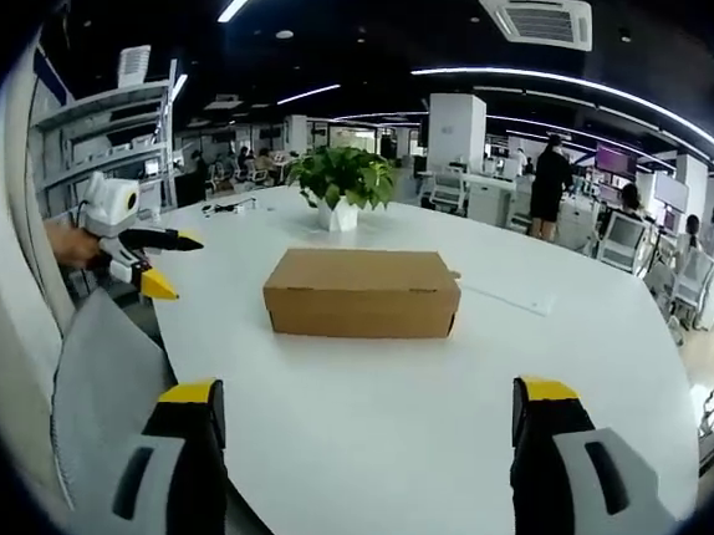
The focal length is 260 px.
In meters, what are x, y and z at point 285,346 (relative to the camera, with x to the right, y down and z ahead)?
(-0.113, 0.124, 0.389)

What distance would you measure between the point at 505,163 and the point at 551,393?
19.678ft

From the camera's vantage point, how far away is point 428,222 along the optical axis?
1.044m

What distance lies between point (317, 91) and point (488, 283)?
6.036 metres

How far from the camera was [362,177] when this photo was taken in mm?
787

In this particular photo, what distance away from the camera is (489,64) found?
278.4cm

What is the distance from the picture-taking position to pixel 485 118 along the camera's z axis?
16.433 feet

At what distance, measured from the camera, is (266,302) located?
0.386m

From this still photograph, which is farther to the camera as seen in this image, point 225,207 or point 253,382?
point 225,207

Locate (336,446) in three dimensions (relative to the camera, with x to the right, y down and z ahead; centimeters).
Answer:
(-2.5, 19.7, 24.0)

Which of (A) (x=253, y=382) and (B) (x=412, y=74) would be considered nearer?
(A) (x=253, y=382)

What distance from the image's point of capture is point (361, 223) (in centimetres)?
100.2

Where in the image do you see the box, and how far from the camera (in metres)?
[361, 295], 0.373 metres

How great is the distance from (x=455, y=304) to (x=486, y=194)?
118.11 inches

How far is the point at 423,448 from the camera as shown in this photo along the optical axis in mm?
233

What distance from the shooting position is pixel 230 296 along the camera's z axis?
51.6 centimetres

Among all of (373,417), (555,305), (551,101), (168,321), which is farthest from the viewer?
(551,101)

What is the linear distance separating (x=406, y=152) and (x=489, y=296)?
19.511 feet
